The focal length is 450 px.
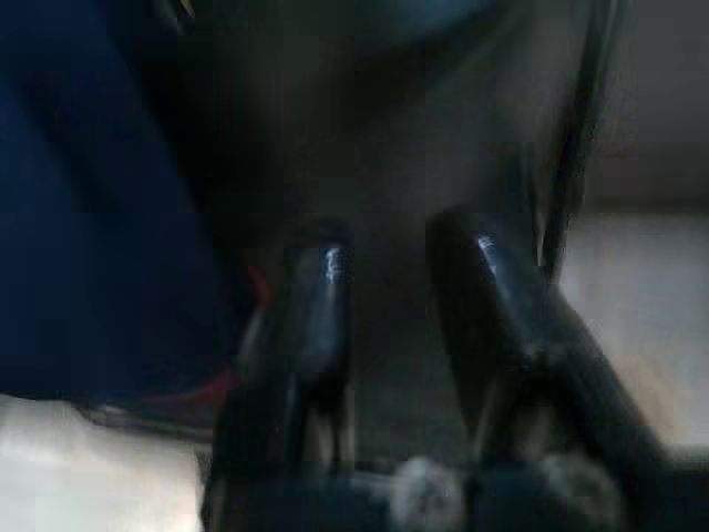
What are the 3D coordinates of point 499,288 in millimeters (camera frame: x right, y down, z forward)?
(21, 4, 64)

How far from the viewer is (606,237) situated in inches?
33.17

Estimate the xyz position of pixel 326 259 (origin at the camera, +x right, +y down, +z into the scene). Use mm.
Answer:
(-4, 0, 70)

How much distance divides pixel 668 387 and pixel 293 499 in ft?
2.503

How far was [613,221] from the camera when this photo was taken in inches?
33.69

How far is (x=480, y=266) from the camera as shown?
0.227ft

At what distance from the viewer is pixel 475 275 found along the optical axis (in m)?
0.069

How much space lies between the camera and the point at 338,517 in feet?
0.187

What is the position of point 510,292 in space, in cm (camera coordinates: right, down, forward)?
(2.2, 0.4, 6.3)

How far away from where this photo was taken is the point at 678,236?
2.722ft

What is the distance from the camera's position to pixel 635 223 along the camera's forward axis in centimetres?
84.8

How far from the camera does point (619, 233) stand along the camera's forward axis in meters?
0.844

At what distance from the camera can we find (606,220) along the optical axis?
2.813 ft
